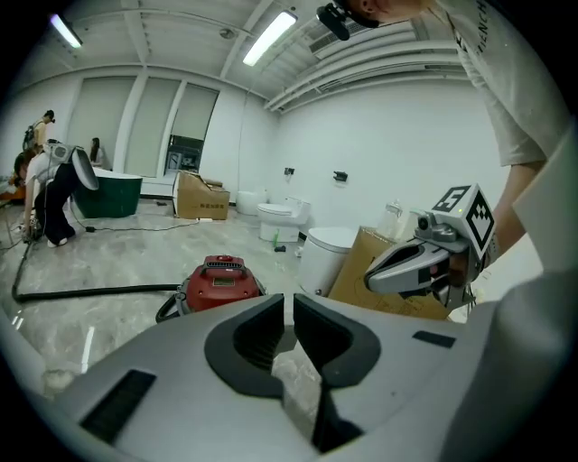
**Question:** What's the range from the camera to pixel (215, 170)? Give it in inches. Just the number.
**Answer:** 103.3

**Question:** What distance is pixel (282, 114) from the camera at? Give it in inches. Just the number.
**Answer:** 109.9

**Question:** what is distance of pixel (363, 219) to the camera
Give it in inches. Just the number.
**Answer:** 56.5

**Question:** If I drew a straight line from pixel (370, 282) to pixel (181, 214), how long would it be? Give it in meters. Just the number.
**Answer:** 2.210

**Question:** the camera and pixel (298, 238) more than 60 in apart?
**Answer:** Yes

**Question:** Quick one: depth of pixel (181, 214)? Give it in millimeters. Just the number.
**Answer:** 1645

